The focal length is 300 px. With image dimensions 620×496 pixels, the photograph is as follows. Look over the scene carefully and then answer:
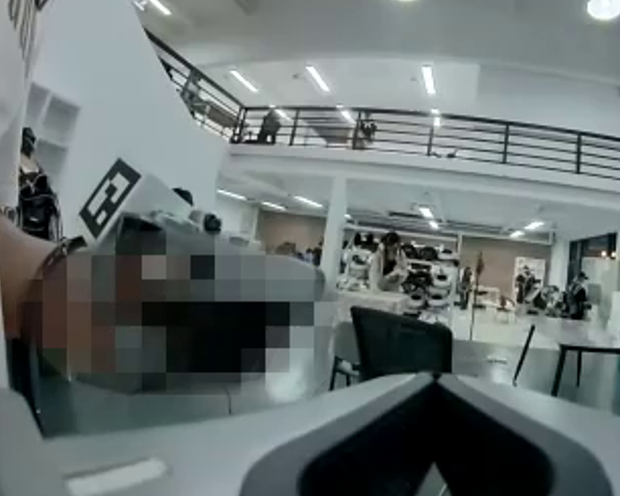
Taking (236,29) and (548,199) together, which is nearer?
(548,199)

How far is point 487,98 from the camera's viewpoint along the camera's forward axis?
4.160 metres

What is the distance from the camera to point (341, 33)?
4.649 m

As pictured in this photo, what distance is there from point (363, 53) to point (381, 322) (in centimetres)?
516.7

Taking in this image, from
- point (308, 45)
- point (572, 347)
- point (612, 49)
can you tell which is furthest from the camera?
point (308, 45)

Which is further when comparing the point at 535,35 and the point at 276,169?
the point at 276,169

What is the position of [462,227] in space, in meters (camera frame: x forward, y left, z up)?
(5.309, -2.858, 0.373)

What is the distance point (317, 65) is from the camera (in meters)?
5.364

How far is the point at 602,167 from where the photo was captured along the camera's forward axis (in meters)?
3.133

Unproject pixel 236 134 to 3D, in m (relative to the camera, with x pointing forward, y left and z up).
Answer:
(6.233, 1.561, 2.203)

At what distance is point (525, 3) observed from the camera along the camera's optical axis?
111.51 inches

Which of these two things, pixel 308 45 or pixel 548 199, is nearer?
pixel 548 199

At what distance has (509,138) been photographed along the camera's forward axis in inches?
153.71

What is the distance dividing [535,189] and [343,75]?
13.418ft

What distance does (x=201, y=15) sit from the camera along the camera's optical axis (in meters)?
5.252

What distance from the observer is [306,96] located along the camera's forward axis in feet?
20.242

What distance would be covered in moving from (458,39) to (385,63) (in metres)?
1.341

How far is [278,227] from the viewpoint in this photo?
263.09 inches

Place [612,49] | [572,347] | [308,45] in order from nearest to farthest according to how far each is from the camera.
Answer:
[572,347] → [612,49] → [308,45]

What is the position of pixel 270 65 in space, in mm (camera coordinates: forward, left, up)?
(5698, 974, 3472)

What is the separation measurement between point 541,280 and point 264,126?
20.617ft

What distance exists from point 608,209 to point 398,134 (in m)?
3.719

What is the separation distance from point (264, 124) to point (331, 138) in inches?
61.67
